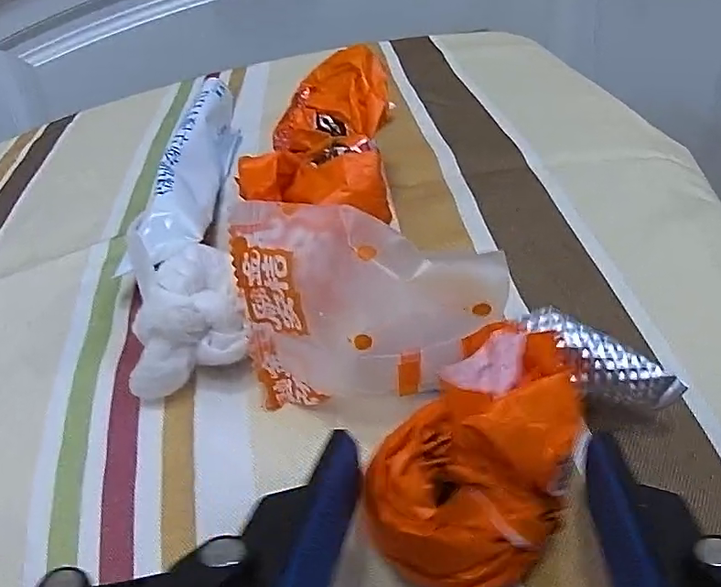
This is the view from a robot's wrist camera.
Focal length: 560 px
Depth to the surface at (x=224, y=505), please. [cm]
Approximately 13.9 centimetres
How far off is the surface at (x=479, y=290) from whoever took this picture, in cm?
Approximately 12.5 centimetres
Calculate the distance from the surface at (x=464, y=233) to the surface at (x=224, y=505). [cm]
Approximately 12.6 centimetres
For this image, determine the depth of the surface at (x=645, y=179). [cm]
Approximately 21.5 centimetres
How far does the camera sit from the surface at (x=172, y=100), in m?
Approximately 0.373 metres
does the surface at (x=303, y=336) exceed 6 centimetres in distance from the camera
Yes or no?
Yes
